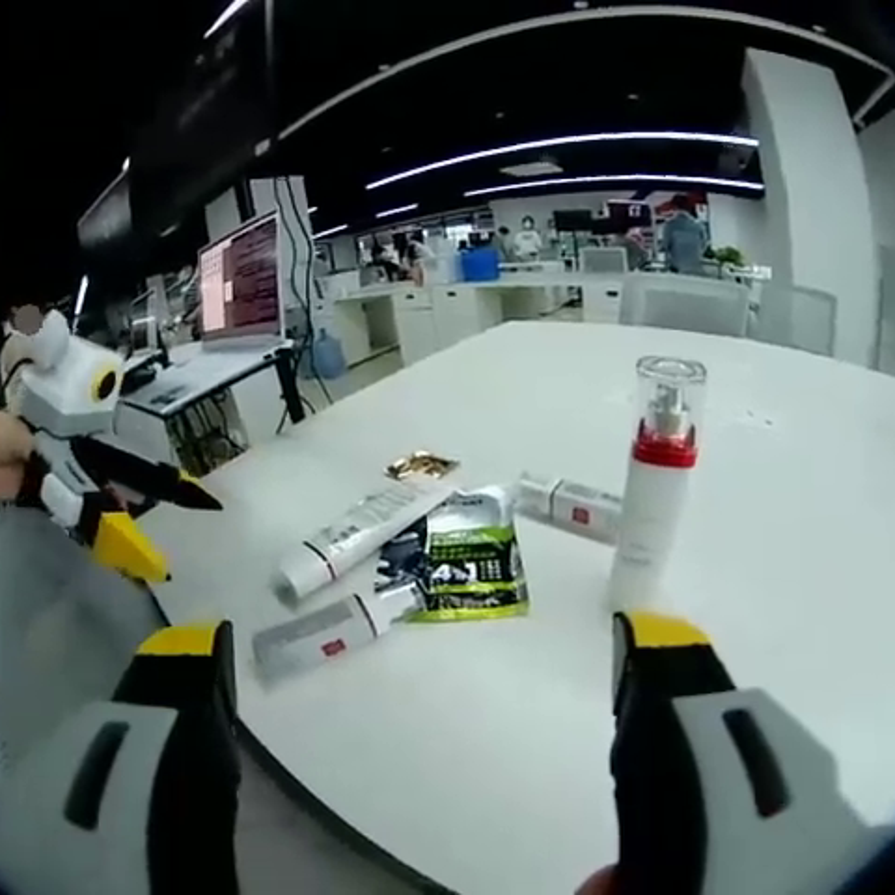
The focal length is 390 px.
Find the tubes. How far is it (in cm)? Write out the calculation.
Location: (360, 537)
Endpoints: (346, 516), (374, 553)
Size in the image = sqrt((374 - 346)**2 + (553 - 516)**2) = 46 px
True size ~ 4.0 cm
Distance from the camera = focal length * true size / size in the image = 390 * 4.0 / 46 = 33.9 cm
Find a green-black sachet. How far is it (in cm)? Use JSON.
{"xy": [470, 562], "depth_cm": 30.0}
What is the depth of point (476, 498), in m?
0.375
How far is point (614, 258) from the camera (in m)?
2.671
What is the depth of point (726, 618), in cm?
19.1
